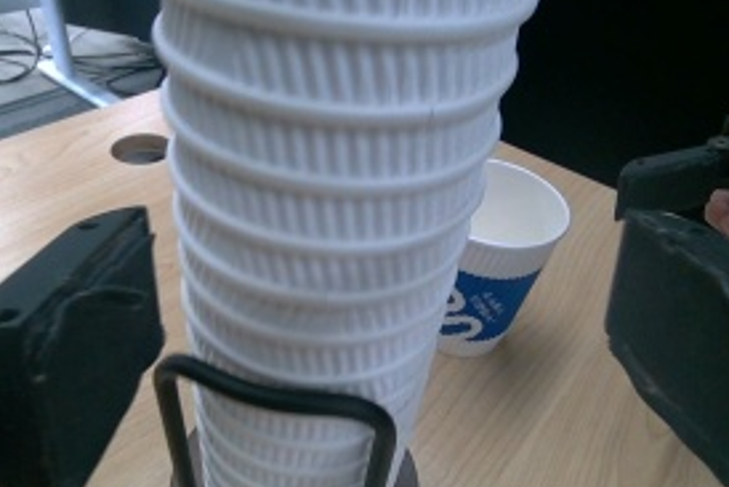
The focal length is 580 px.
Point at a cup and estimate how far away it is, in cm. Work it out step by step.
Pixel: (520, 224)
Opposite edges: (483, 352), (532, 175)
Span in the image = sqrt((532 - 483)^2 + (352 - 175)^2) = 184 px
Real span ≈ 10.2 cm
Depth = focal length * real span / span in the image = 580 * 10.2 / 184 = 32.2 cm
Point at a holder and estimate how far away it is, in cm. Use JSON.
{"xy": [283, 395], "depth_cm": 14.5}
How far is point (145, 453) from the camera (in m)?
0.266
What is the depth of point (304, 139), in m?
0.105
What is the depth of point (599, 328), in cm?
36.1
